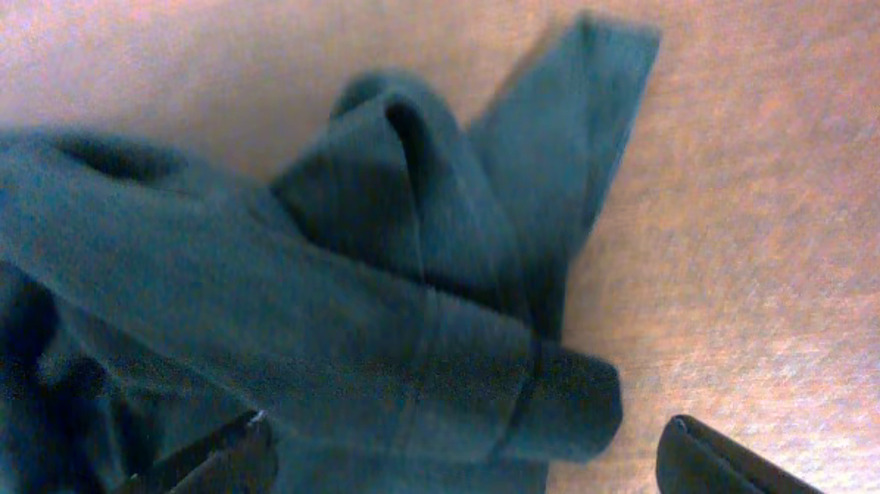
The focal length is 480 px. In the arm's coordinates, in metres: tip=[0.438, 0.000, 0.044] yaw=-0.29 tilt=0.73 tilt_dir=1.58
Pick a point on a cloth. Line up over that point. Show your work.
Cloth: at (433, 382)
Going straight down, the gripper lands at: (504, 424)
Error right in the image ≈ -0.020 m
Error up in the image ≈ 0.011 m
Image right, in the arm's axes = (cos(yaw), sin(yaw)) = (cos(-0.29), sin(-0.29)) = (0.958, -0.286)
Image up, in the arm's axes = (-sin(yaw), cos(yaw)) = (0.286, 0.958)
Move = error right · image right + error up · image up = -0.020 · (0.958, -0.286) + 0.011 · (0.286, 0.958) = (-0.016, 0.016) m
Goal = tip + move = (0.438, 0.000) + (-0.016, 0.016) = (0.422, 0.016) m
Length of the move = √((-0.016)² + 0.016²) = 0.023 m
Lined up before the move (within 0.02 m)? 0.023 ≥ 0.02, so no
